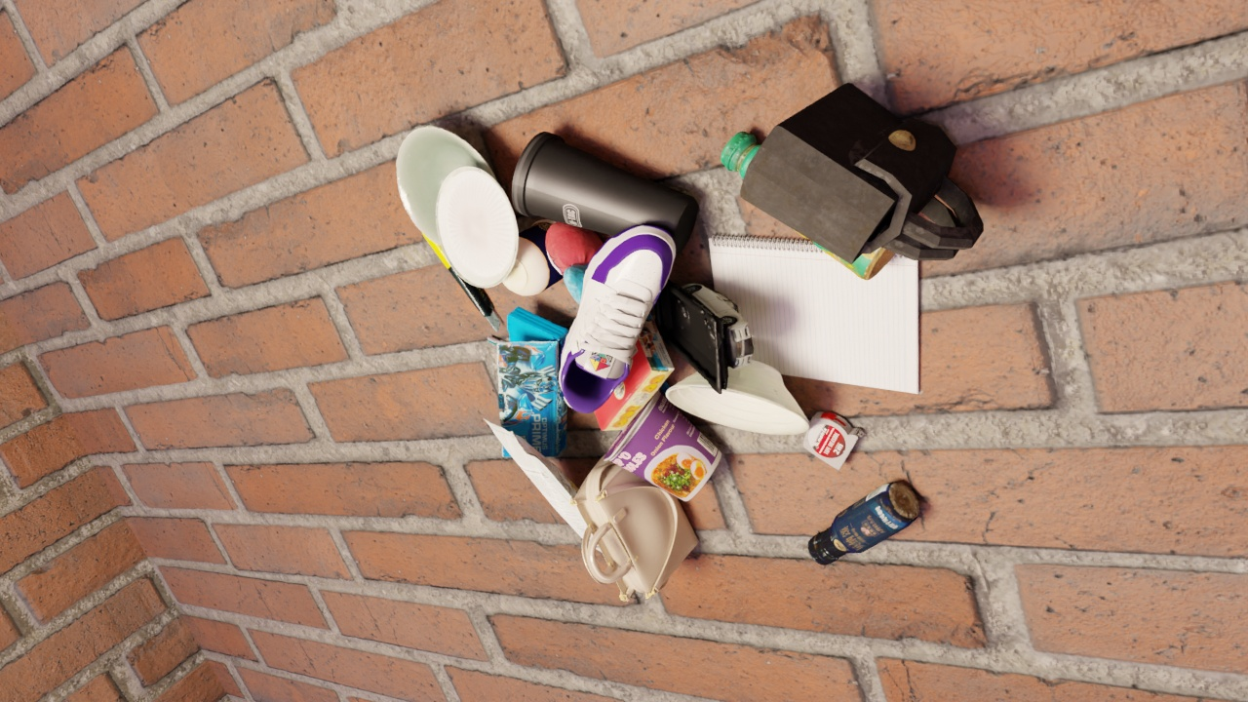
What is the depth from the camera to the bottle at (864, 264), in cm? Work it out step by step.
Edges: (728, 141), (879, 272)
True span across the line of sight ≈ 21.2 cm
Span in pixels = sqrt((879 - 728)^2 + (272 - 141)^2) = 200 px
Focal length ≈ 890 px
Depth = focal length * true span / span in pixels = 890 * 21.2 / 200 = 94.3 cm
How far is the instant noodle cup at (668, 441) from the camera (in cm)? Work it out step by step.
Edges: (631, 423), (703, 486)
True span across the line of sight ≈ 12.7 cm
Span in pixels = sqrt((703 - 631)^2 + (486 - 423)^2) = 96 px
Depth = focal length * true span / span in pixels = 890 * 12.7 / 96 = 117.7 cm
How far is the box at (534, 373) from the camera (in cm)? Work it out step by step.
Edges: (532, 312), (533, 446)
True span across the line of sight ≈ 19.3 cm
Span in pixels = sqrt((533 - 532)^2 + (446 - 312)^2) = 134 px
Depth = focal length * true span / span in pixels = 890 * 19.3 / 134 = 128.2 cm
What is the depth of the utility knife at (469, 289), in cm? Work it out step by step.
Edges: (426, 235), (499, 331)
True span across the line of sight ≈ 17.7 cm
Span in pixels = sqrt((499 - 426)^2 + (331 - 235)^2) = 121 px
Depth = focal length * true span / span in pixels = 890 * 17.7 / 121 = 130.2 cm
